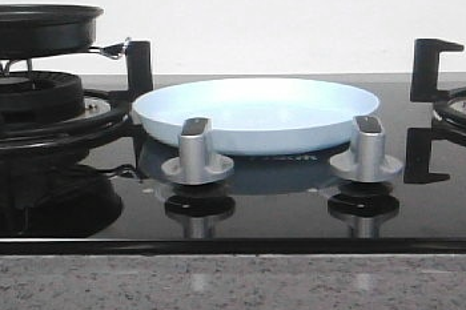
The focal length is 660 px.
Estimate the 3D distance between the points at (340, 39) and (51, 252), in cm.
54.9
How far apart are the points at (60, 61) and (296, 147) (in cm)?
48.4
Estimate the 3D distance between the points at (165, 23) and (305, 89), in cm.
28.1
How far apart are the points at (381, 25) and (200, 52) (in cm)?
21.5
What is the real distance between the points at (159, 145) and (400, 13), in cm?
43.1
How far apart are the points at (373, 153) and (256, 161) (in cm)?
10.5
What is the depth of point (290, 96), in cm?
57.2
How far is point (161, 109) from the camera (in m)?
0.53
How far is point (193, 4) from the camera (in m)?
0.76
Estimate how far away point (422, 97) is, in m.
0.53
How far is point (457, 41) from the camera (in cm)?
76.9
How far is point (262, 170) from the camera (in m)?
0.43
